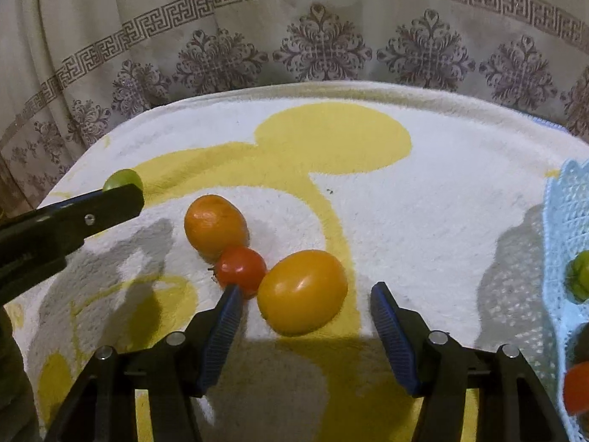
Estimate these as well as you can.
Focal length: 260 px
Q1. check: width of the yellow-orange tomato at (304,291) < 7.3 cm? Yes or no?
A1. yes

Q2. Which object, the red tomato at (240,266) or the yellow-orange tomato at (304,291), has more distance to the camera?
A2. red tomato

